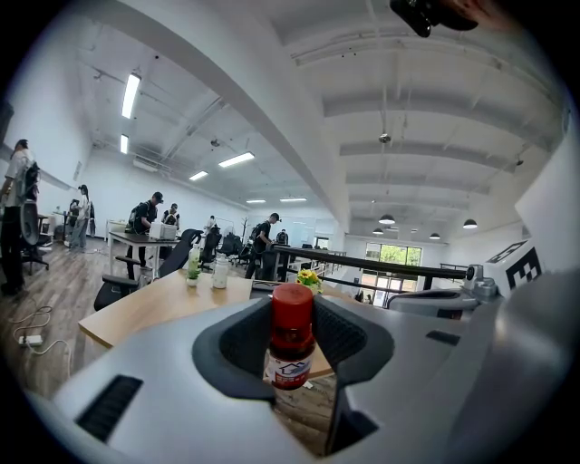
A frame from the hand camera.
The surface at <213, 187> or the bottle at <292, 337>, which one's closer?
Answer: The bottle at <292, 337>.
